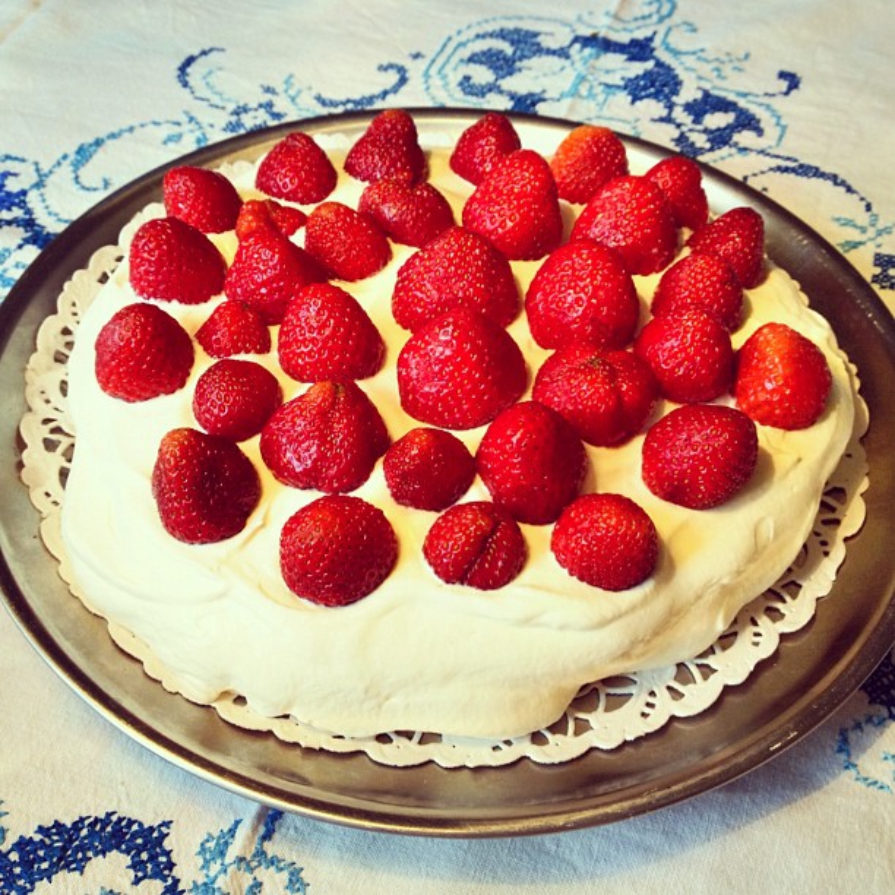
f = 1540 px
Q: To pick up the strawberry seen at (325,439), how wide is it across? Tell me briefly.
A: Best guess: 4.0 centimetres.
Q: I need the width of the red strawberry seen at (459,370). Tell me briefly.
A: About 4.2 centimetres.
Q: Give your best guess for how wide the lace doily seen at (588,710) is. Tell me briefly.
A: Something like 24.6 centimetres.
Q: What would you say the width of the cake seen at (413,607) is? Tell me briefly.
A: 24.5 centimetres or so.
